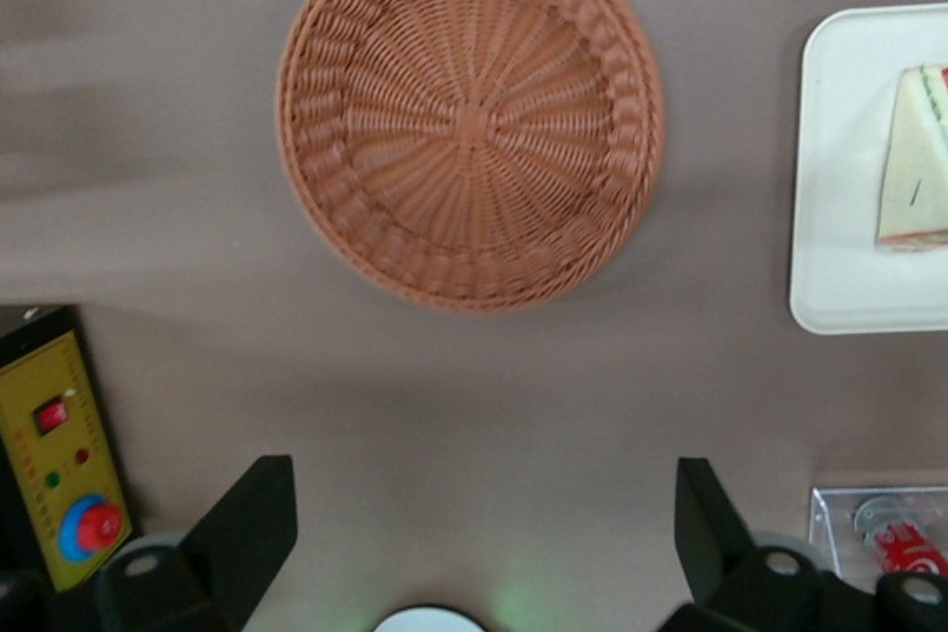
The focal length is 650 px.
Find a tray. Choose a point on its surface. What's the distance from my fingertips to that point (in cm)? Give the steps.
Where the fingertips would meet: pixel (490, 467), depth ≈ 16.3 cm
Tray: pixel (852, 285), depth ≈ 55.6 cm
Forward = object depth - fingertip depth = 55.6 - 16.3 = 39.3 cm
Right of the fingertips ≈ 28.2 cm
Down from the fingertips ≈ -3.0 cm
Straight-line distance = sqrt(forward^2 + right^2 + down^2) = sqrt(39.3^2 + 28.2^2 + (-3.0)^2) = 48.5 cm
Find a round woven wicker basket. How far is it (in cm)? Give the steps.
Position in the image: (473, 100)
Edge pixels: (279, 113), (663, 113)
Apparent size = 663 - 279 = 384 px
True size ≈ 28.6 cm
Depth = focal length * true size / apparent size = 650 * 28.6 / 384 = 48.4 cm
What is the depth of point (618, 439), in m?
0.62
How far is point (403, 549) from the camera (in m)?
0.68
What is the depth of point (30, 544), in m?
0.55
